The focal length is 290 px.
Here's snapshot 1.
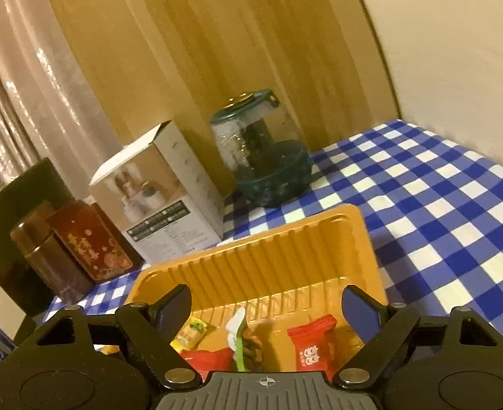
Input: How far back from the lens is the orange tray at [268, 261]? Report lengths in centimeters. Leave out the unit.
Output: 30
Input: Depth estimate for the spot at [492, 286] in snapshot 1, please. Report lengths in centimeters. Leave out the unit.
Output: 19
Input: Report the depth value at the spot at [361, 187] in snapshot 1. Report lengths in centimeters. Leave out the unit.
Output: 40
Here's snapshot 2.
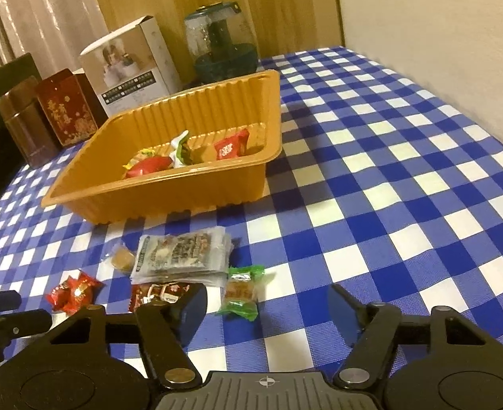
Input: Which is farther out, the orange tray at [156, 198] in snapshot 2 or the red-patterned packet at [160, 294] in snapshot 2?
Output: orange tray
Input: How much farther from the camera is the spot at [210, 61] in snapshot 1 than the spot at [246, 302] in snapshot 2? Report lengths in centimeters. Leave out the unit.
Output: 27
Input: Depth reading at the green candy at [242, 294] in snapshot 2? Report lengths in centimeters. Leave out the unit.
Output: 20
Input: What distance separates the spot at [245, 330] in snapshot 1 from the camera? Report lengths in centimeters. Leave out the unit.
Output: 26
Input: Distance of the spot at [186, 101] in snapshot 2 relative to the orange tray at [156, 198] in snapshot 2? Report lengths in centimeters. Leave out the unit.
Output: 18
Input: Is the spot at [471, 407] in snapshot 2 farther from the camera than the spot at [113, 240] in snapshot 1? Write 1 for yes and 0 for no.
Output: 0
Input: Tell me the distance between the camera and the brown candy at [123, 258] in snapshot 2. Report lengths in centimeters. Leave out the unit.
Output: 26
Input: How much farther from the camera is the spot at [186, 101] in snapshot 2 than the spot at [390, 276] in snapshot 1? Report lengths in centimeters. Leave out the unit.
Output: 14
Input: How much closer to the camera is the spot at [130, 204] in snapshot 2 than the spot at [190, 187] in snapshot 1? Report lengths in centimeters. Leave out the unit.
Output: 14
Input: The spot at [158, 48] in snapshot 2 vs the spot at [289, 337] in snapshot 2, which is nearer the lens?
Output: spot at [289, 337] in snapshot 2
